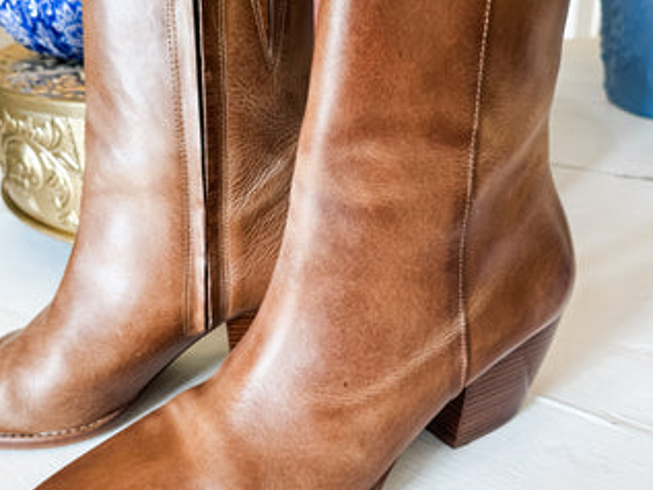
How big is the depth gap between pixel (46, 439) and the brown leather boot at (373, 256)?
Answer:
6.5 cm.
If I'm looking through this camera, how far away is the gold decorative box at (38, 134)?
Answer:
58.4 cm.
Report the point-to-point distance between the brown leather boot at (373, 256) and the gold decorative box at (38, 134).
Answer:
26.4 cm.
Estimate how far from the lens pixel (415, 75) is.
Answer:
37.2 cm.
